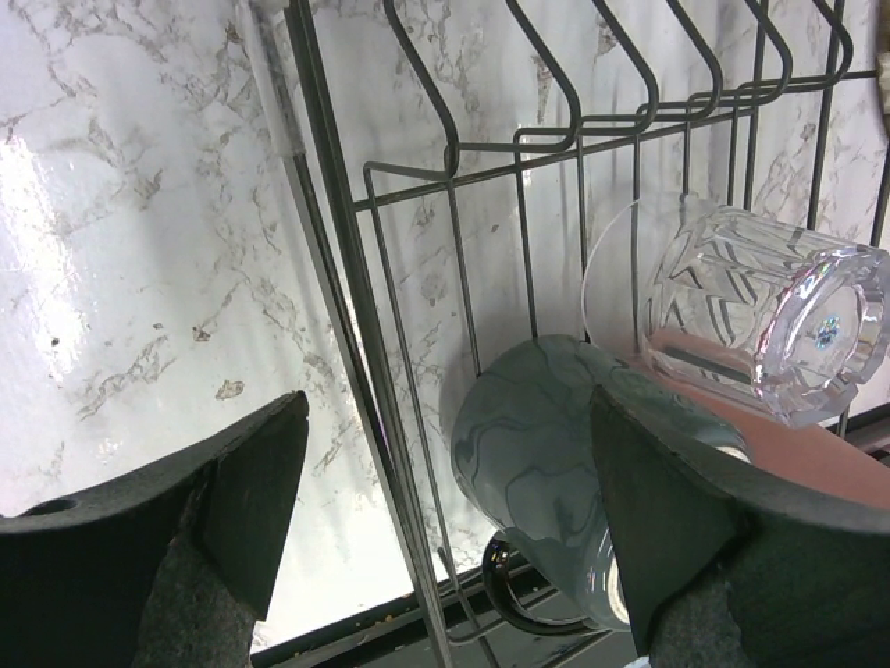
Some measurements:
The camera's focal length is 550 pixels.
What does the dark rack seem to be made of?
It seems to be made of coated metal wire.
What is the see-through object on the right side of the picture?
A clear drinking glass
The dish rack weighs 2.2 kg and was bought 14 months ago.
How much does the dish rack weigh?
The dish rack weighs 2.2 kg.
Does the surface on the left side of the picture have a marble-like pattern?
Yes, it is white with grey marble-like veins.
In which direction and by how much should the end effector translate sideways to align with the grey mug at (543, 446)?
right: 3.3 centimetres
By how much should the gripper move forward to bring its tips level with the grey mug at (543, 446)?
roughly 1.2 centimetres
